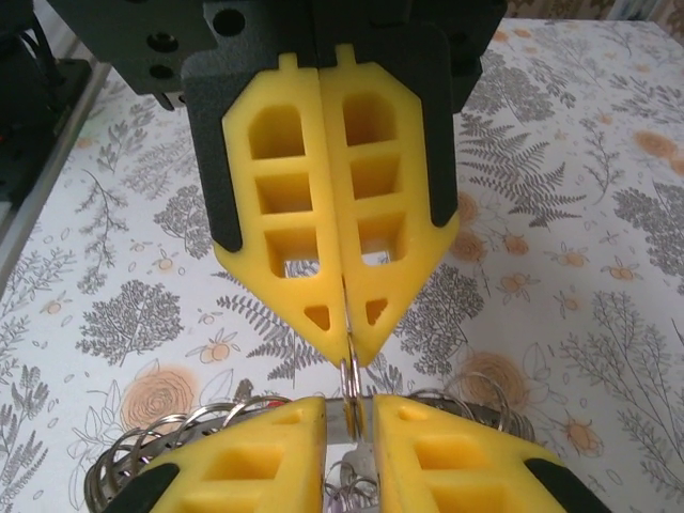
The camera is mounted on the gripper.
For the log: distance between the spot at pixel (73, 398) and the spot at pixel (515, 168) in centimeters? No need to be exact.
Roughly 37 centimetres in a straight line.
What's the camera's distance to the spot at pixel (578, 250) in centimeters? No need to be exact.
32 centimetres or so.
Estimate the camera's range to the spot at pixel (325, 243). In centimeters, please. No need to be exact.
Somewhere near 9 centimetres.
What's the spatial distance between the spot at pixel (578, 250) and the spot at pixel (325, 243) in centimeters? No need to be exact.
About 30 centimetres, straight-line.
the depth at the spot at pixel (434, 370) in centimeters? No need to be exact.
25 centimetres.
